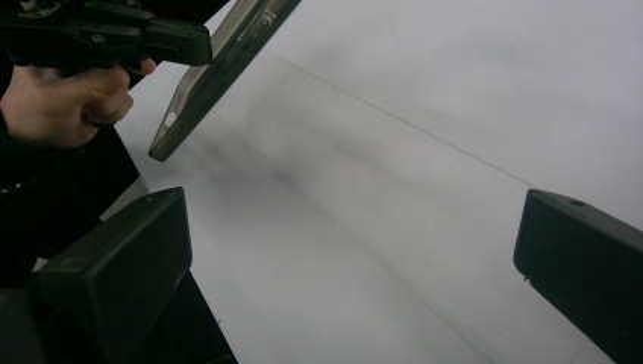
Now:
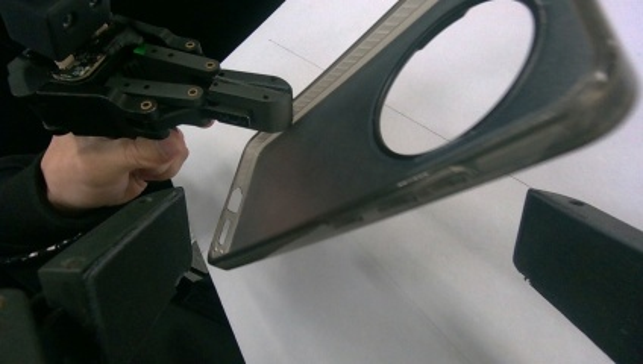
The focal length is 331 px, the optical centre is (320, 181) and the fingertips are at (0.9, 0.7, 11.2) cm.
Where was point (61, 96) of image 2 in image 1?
[26, 28]
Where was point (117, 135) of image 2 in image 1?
[71, 72]
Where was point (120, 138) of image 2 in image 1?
[74, 76]
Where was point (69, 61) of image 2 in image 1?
[32, 4]
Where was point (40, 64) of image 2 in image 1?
[8, 6]
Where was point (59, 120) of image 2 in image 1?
[23, 52]
